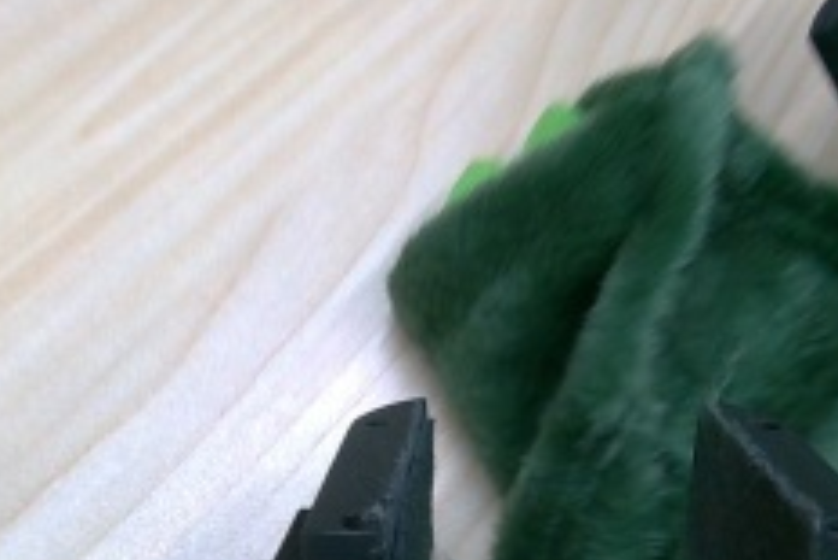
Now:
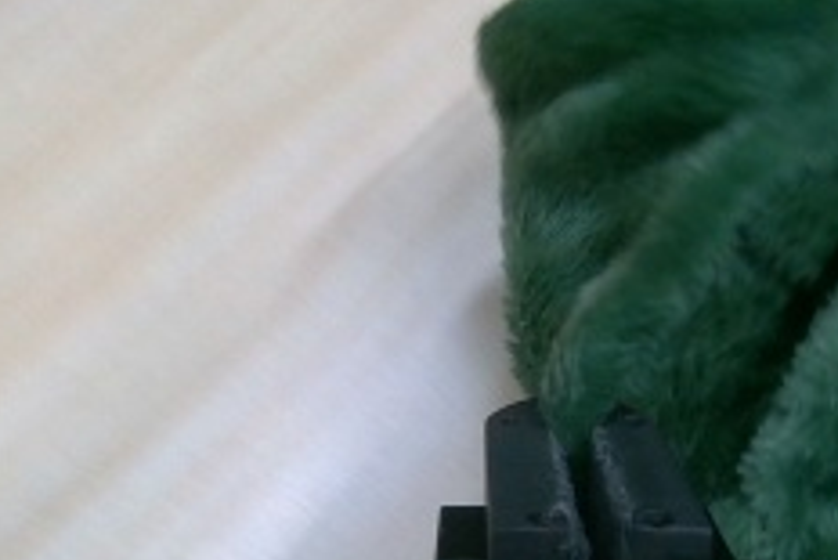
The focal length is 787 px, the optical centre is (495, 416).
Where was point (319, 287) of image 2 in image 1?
[209, 363]
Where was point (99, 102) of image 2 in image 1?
out of view
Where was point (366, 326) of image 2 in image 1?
[259, 407]
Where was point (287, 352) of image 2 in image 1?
[170, 435]
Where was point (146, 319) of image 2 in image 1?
[12, 397]
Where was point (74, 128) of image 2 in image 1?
out of view
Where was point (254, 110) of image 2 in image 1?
[145, 164]
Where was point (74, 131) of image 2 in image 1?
out of view
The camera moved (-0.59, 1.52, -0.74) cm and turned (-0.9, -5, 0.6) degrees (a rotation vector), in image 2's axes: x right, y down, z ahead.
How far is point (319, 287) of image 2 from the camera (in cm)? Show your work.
Match in image 1: (209, 363)
Lens distortion: small
With the camera's turn undone = (209, 363) rotated by (0.9, 5, -0.6) degrees = (284, 355)
Disparity in y = 355 - 287 = 68 px
Pixels from centre = 355 - 416 = -61 px
Depth = (focal length * move down - pixels from centre * move ahead) / disparity = (787 * 1.52 - (-61) * (-0.74)) / 68 = (1196.24 - 45.14) / 68 = 1151.1 / 68 = 16.9 cm
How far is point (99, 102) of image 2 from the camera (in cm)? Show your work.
Match in image 1: out of view, so can't triangulate
Depth by eye ~ 18.8 cm
